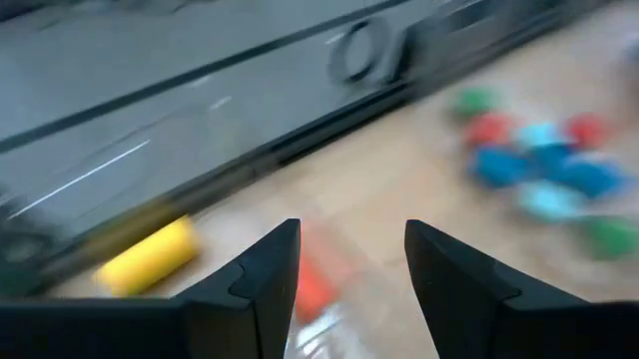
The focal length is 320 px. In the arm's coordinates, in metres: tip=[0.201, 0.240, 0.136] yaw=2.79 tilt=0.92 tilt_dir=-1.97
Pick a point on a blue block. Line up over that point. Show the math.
Blue block: at (500, 169)
Where the gripper would land: (326, 316)
Offset right in the picture ≈ 0.151 m
Offset up in the picture ≈ 0.118 m
Picture right, in the arm's axes = (cos(yaw), sin(yaw)) = (cos(2.79), sin(2.79)) = (-0.939, 0.344)
Picture up, in the arm's axes = (-sin(yaw), cos(yaw)) = (-0.344, -0.939)
Move = offset right × picture right + offset up × picture up = 0.151 × (-0.939, 0.344) + 0.118 × (-0.344, -0.939) = (-0.182, -0.059) m
Target = tip + move = (0.201, 0.240) + (-0.182, -0.059) = (0.019, 0.181) m
Distance to move = √((-0.182)² + (-0.059)²) = 0.191 m
Lined up before the move (within 0.02 m)? 0.191 ≥ 0.02, so no
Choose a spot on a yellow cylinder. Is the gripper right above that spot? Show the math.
Yellow cylinder: at (150, 260)
Where the gripper would land: (326, 316)
Offset right in the picture ≈ -0.118 m
Offset up in the picture ≈ 0.028 m
Picture right, in the arm's axes = (cos(yaw), sin(yaw)) = (cos(2.79), sin(2.79)) = (-0.939, 0.344)
Picture up, in the arm's axes = (-sin(yaw), cos(yaw)) = (-0.344, -0.939)
Move = offset right × picture right + offset up × picture up = -0.118 × (-0.939, 0.344) + 0.028 × (-0.344, -0.939) = (0.101, -0.067) m
Target = tip + move = (0.201, 0.240) + (0.101, -0.067) = (0.302, 0.173) m
Distance to move = √(0.101² + (-0.067)²) = 0.121 m
Lined up (within 0.02 m)? 0.121 ≥ 0.02, so no
